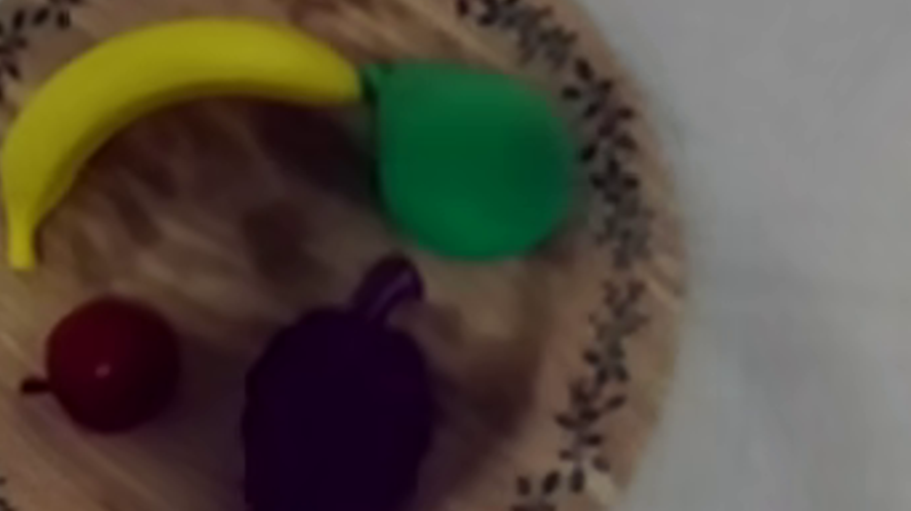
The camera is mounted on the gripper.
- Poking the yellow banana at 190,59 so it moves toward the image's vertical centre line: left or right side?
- Left.
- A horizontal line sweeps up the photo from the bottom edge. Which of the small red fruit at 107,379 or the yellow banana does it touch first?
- The small red fruit.
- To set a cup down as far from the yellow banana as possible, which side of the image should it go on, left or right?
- Right.
